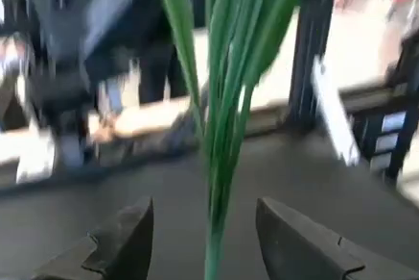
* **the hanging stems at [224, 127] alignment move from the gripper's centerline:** right by 0.3 centimeters / up by 3.3 centimeters
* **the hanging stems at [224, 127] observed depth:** 9.0 centimeters
